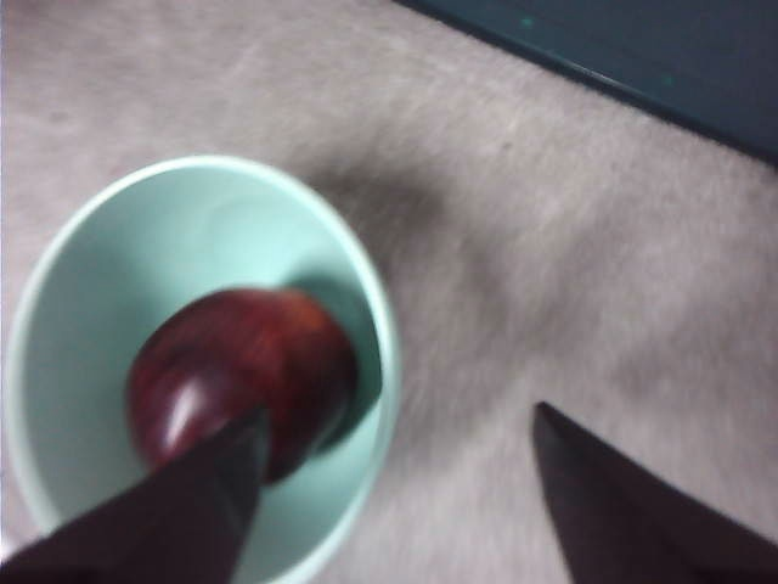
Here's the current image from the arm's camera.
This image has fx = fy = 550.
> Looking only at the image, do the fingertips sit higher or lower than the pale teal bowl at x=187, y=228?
Lower.
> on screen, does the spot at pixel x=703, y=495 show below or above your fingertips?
Below.
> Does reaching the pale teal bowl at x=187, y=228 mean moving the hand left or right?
Left.
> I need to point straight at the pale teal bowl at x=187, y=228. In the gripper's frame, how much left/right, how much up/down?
Left 2.9in; up 0.9in.
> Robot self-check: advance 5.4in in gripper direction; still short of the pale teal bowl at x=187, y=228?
No.
